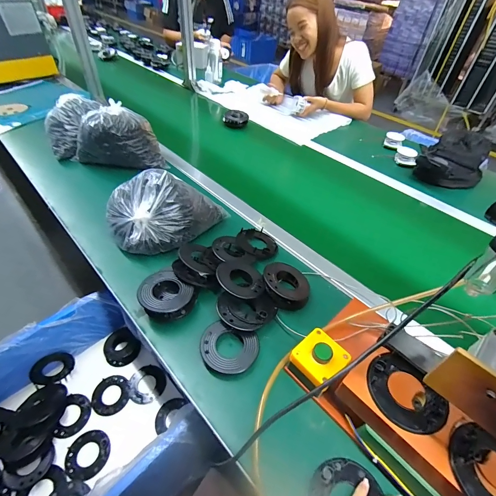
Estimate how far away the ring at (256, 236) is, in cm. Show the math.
Endpoints: (239, 232), (274, 255)
Real size: about 9.6 cm
Size in the image = sqrt((274 - 239)^2 + (255 - 232)^2) = 42 px
Focal length: about 290 px
Distance = focal length * real size / size in the image = 290 * 9.6 / 42 = 66.3 cm
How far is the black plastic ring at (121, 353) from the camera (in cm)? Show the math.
Endpoints: (106, 361), (134, 336)
Real size: about 10.8 cm
Size in the image = sqrt((134 - 106)^2 + (361 - 336)^2) = 38 px
Distance = focal length * real size / size in the image = 290 * 10.8 / 38 = 82.4 cm
